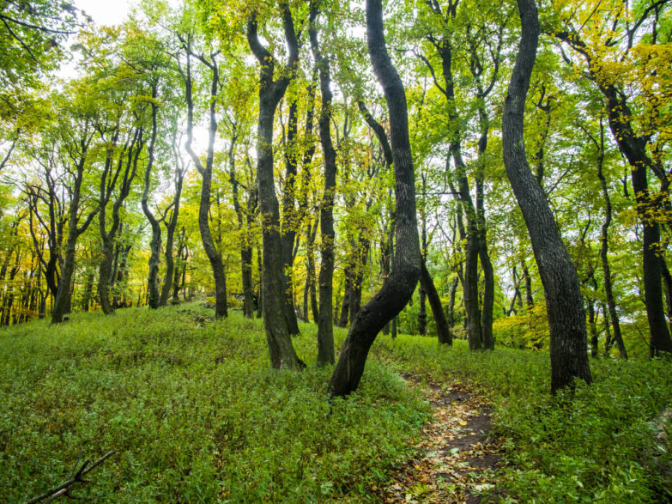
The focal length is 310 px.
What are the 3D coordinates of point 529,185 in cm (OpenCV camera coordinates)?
(407, -142, 674)

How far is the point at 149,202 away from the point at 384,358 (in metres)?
22.9

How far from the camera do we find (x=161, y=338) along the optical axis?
1027cm

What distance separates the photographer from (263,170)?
323 inches

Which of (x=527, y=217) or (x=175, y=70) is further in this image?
(x=175, y=70)

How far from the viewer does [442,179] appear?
13.8 m

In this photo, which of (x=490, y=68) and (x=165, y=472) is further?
(x=490, y=68)

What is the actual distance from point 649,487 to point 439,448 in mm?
2743

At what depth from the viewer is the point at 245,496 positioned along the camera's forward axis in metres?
3.39

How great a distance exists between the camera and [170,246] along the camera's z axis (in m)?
19.6

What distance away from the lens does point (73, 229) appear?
15.5 meters

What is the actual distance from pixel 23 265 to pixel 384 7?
38177mm

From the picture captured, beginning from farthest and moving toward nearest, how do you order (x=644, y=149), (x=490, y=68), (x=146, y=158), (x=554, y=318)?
(x=146, y=158) > (x=490, y=68) > (x=644, y=149) > (x=554, y=318)

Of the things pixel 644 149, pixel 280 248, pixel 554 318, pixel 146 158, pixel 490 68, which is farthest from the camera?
pixel 146 158

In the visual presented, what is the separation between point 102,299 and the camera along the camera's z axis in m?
16.5

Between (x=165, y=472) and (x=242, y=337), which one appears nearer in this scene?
(x=165, y=472)

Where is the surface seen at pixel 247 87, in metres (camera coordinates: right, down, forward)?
(-2.96, -5.46, 9.99)

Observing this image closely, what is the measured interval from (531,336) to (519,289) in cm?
785

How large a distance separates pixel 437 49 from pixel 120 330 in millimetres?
17240

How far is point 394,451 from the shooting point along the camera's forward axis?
4.46 metres

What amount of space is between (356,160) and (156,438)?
7.94 m

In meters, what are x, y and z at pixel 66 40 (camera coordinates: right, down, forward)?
(-4.70, -3.68, 5.07)

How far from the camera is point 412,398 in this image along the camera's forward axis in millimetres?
6889
